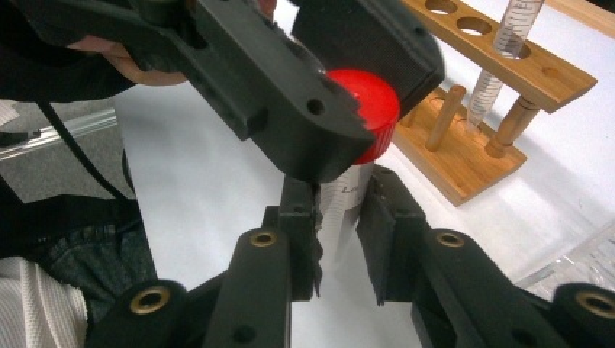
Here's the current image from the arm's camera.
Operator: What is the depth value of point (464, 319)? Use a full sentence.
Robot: The depth of point (464, 319) is 5.1 centimeters.
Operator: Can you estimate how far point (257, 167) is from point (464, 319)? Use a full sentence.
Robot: The distance from point (464, 319) to point (257, 167) is 21.2 centimeters.
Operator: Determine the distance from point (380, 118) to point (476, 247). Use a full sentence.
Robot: In the real scene, point (380, 118) and point (476, 247) are separated by 3.6 centimeters, point to point.
